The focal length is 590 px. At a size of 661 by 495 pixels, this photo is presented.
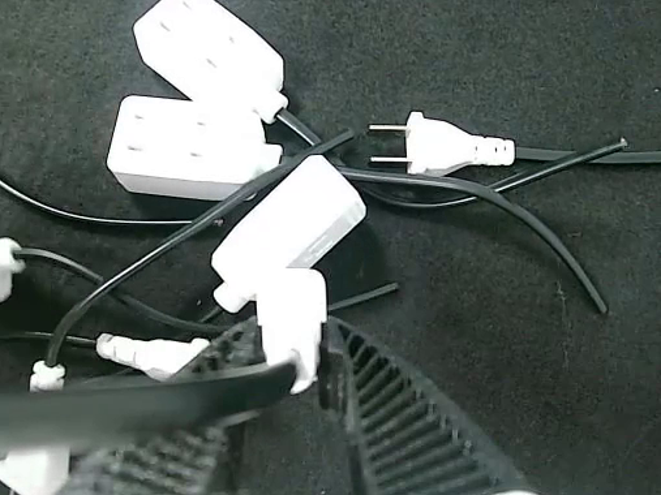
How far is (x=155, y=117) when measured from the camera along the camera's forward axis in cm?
19.9

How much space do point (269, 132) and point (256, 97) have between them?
17mm

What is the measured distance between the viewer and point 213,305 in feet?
0.664

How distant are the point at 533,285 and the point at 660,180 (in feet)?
0.202

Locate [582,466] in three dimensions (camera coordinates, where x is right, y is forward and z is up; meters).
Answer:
(0.079, 0.184, -0.069)

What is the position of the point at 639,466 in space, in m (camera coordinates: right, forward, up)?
(0.097, 0.184, -0.069)

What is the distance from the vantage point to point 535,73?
22.5 cm

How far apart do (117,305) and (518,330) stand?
136 mm

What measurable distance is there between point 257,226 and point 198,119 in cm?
4.5

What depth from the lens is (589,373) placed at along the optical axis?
193 millimetres

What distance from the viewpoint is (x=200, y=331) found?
0.197m

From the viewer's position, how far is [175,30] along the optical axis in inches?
8.20

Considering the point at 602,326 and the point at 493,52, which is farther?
the point at 493,52

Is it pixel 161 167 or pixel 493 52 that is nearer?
pixel 161 167

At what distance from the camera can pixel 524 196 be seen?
21.1cm

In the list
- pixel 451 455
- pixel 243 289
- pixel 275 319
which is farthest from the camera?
pixel 243 289

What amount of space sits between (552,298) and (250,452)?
0.112 metres

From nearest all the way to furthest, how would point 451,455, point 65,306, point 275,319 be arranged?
1. point 451,455
2. point 275,319
3. point 65,306

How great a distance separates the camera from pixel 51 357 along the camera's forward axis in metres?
0.185

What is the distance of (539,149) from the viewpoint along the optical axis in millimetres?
216

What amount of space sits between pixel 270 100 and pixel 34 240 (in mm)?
97

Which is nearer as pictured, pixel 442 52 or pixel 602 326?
pixel 602 326

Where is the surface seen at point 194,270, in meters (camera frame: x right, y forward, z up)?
(-0.047, 0.206, -0.008)
